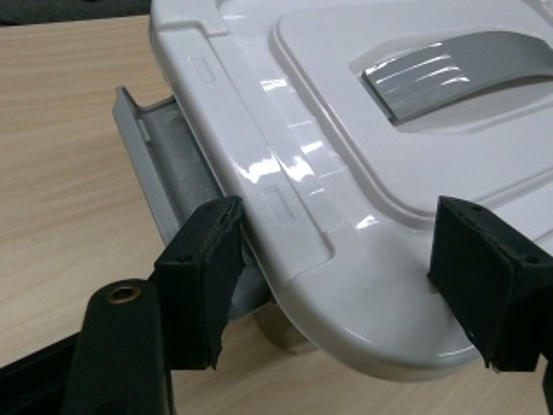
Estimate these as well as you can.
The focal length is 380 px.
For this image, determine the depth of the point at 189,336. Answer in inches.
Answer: Around 2.9 in.
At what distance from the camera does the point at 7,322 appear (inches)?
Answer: Around 7.6 in.
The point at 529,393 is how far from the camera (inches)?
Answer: Around 8.6 in.
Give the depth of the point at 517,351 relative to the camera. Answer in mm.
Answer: Around 69 mm.
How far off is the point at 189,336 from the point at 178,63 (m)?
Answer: Around 0.108 m.
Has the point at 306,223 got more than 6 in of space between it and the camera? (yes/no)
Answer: No.
